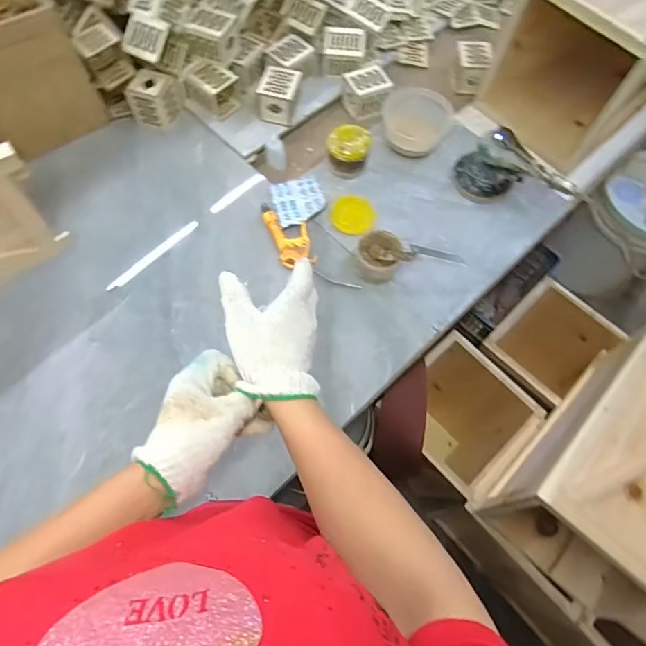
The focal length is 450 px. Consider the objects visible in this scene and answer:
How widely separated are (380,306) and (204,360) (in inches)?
15.79

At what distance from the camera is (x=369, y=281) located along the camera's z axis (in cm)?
78.7

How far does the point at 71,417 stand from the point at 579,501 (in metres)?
0.750

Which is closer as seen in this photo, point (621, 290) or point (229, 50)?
point (229, 50)

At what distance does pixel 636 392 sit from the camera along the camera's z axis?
0.707m

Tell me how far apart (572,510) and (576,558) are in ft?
0.846

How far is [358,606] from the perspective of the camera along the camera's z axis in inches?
8.14

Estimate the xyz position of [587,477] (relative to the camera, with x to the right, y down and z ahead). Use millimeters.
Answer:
(383, 224, 653)

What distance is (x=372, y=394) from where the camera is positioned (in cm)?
69.5

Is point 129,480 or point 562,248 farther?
point 562,248

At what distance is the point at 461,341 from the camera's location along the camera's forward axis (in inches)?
38.53

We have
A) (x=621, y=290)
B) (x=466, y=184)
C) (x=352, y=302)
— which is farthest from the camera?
(x=621, y=290)

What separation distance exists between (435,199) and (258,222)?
1.112 ft

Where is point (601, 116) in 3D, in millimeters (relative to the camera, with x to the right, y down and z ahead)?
(482, -356, 779)

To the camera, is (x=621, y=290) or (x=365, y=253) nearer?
(x=365, y=253)

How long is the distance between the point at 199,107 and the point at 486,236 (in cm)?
61.5

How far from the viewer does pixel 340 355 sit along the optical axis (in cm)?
72.6

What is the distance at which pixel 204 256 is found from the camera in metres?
0.764

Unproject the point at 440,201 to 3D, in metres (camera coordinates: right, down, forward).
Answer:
(0.224, -0.231, 0.857)

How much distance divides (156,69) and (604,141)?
34.21 inches

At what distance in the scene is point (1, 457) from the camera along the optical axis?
650 millimetres

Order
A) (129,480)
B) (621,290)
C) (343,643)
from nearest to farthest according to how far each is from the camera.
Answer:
(343,643)
(129,480)
(621,290)

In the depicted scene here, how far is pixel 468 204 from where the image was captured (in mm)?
848
